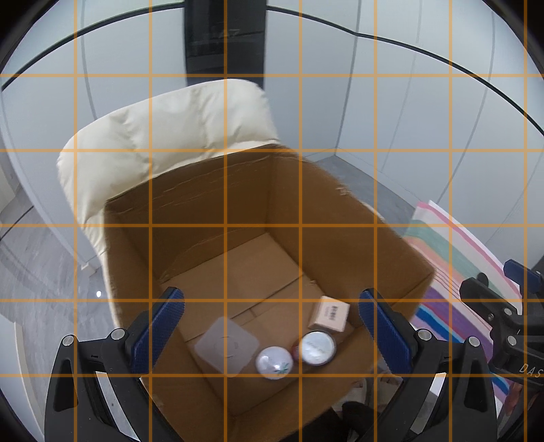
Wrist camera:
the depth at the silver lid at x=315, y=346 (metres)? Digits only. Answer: 0.260
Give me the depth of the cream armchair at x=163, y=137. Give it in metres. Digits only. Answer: 0.368
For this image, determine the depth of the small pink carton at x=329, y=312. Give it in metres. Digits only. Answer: 0.309
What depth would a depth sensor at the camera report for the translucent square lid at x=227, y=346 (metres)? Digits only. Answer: 0.276
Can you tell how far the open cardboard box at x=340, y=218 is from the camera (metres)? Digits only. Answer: 0.272
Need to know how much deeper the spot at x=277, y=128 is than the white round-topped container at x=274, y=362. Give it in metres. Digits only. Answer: 0.791
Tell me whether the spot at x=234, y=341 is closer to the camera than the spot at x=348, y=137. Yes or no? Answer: Yes
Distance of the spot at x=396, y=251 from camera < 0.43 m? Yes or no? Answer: Yes
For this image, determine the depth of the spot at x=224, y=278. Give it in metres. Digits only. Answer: 0.388
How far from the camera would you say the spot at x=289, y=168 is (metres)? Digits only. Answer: 0.314
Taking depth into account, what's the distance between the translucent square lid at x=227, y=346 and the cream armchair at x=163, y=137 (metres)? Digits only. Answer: 0.415
